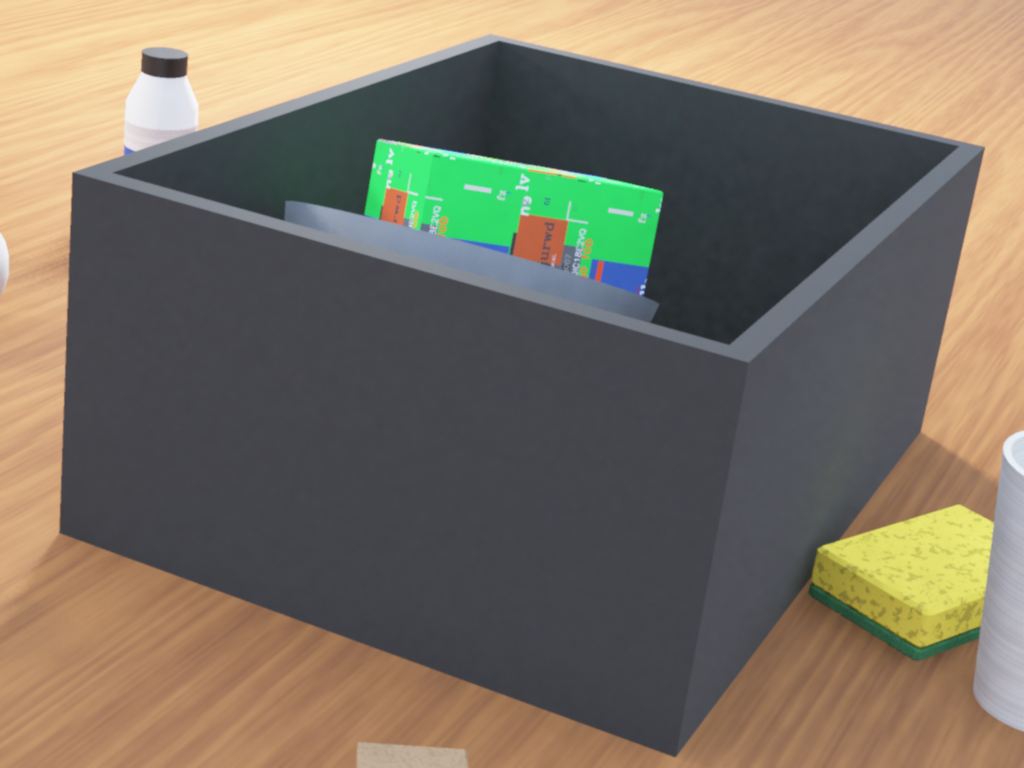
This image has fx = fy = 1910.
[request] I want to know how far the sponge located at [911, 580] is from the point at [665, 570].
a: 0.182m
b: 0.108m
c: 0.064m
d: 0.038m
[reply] a
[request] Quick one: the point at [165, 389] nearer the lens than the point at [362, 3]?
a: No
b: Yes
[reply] b
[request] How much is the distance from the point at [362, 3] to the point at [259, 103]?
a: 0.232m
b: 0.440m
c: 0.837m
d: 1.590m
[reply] b
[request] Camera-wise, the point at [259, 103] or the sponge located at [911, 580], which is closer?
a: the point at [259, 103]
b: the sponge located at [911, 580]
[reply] b
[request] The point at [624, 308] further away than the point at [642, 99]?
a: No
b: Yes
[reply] a
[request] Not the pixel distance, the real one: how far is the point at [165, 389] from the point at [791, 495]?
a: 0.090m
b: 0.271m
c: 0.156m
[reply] b
